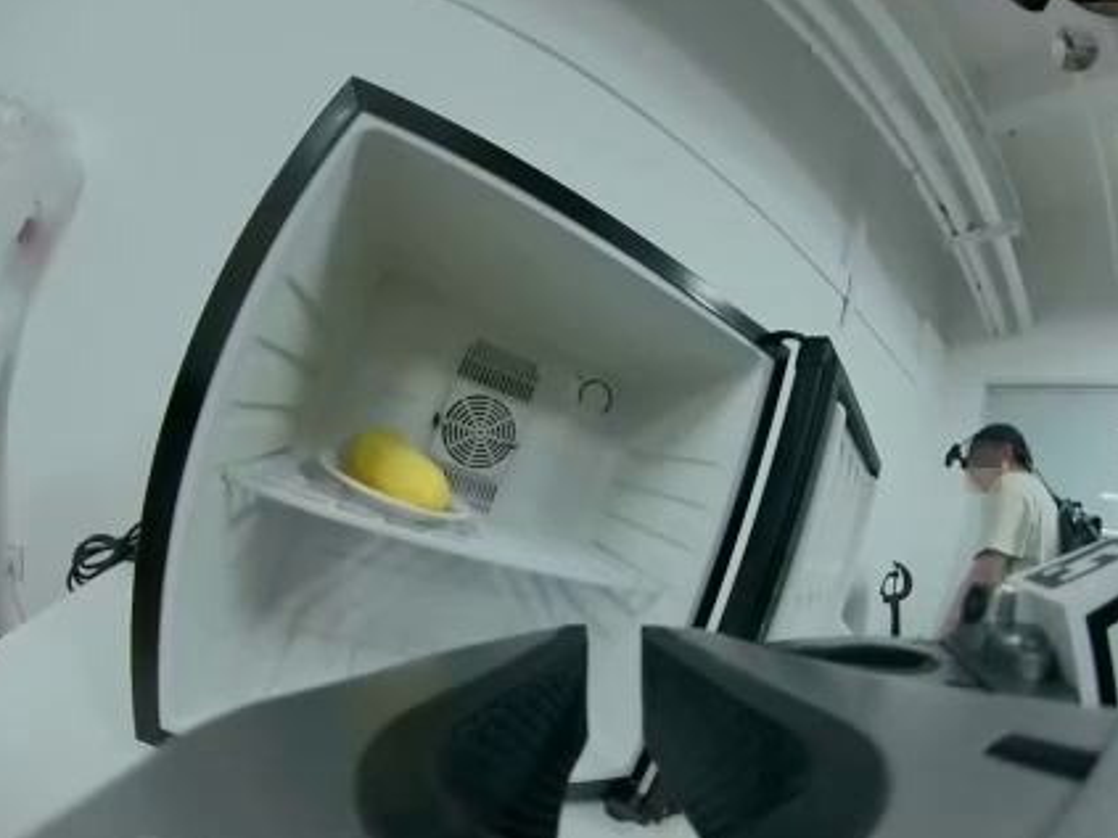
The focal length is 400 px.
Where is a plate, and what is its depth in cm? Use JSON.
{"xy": [389, 506], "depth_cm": 25.2}
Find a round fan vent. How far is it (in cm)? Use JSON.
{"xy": [477, 432], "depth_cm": 42.9}
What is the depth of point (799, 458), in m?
0.32
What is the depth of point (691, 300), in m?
0.31
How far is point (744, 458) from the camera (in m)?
0.35
